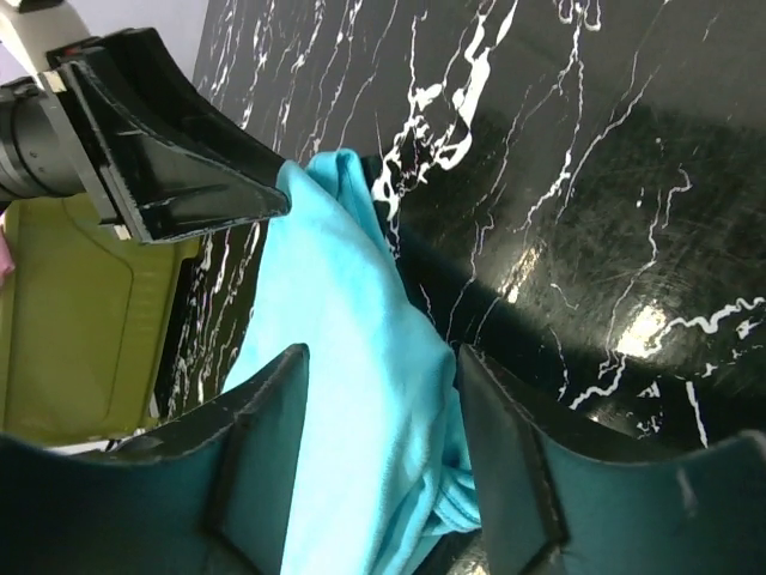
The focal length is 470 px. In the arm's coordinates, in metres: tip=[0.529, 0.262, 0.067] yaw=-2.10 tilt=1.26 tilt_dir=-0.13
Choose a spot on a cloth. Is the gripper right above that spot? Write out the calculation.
Cloth: pixel (384, 479)
Where the gripper would land: (446, 356)
Error right in the image ≈ -0.021 m
Error up in the image ≈ -0.043 m
Image right, in the arm's axes = (cos(yaw), sin(yaw)) = (cos(-2.10), sin(-2.10)) = (-0.505, -0.863)
Image up, in the arm's axes = (-sin(yaw), cos(yaw)) = (0.863, -0.505)
Move = error right × image right + error up × image up = -0.021 × (-0.505, -0.863) + (-0.043) × (0.863, -0.505) = (-0.027, 0.040) m
Target = tip + move = (0.529, 0.262) + (-0.027, 0.040) = (0.502, 0.302) m
Length of the move = √((-0.027)² + 0.040²) = 0.048 m
Lined up (within 0.02 m)? 0.048 ≥ 0.02, so no
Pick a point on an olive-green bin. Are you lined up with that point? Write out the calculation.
Olive-green bin: pixel (86, 298)
Where the gripper would land: (446, 356)
Error right in the image ≈ -0.427 m
Error up in the image ≈ 0.079 m
Image right, in the arm's axes = (cos(yaw), sin(yaw)) = (cos(-2.10), sin(-2.10)) = (-0.505, -0.863)
Image up, in the arm's axes = (-sin(yaw), cos(yaw)) = (0.863, -0.505)
Move = error right × image right + error up × image up = -0.427 × (-0.505, -0.863) + 0.079 × (0.863, -0.505) = (0.284, 0.329) m
Target = tip + move = (0.529, 0.262) + (0.284, 0.329) = (0.813, 0.591) m
Length of the move = √(0.284² + 0.329²) = 0.435 m
Lined up (within 0.02 m)? 0.435 ≥ 0.02, so no
